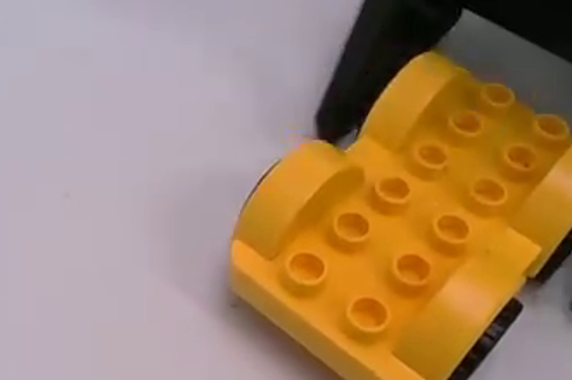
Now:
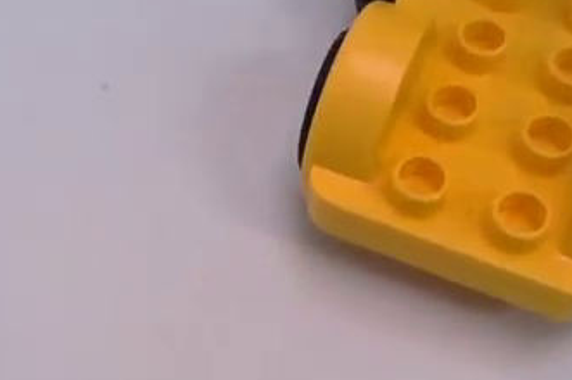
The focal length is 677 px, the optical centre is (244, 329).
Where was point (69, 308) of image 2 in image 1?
[22, 375]
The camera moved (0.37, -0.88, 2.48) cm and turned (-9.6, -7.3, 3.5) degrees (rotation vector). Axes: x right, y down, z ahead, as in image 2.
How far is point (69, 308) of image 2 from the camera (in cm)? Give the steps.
In image 1: (22, 375)
Lens distortion: small
Without the rotation = (22, 375) rotated by (9.6, 7.3, -3.5) degrees = (114, 272)
Parallax in x = 114 - 69 = 45 px
Pixels from centre = 114 - 244 = -130 px
Depth = (focal length * move right - pixels from centre * move ahead) / parallax = (677 * 0.37 - (-130) * 2.48) / 45 = (250.49 - (-322.4)) / 45 = 572.89 / 45 = 12.7 cm
